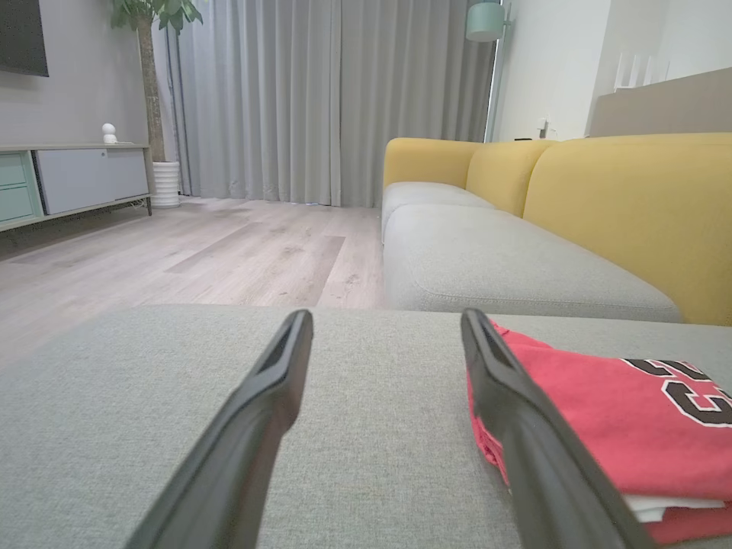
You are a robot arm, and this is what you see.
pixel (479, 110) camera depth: 3.55 metres
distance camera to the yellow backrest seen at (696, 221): 0.72 metres
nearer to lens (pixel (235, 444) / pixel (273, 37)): pixel (235, 444)
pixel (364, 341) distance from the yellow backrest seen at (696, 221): 0.77 metres
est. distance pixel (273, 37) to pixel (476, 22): 1.79 metres
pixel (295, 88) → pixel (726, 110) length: 3.30 metres
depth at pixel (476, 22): 2.89 metres
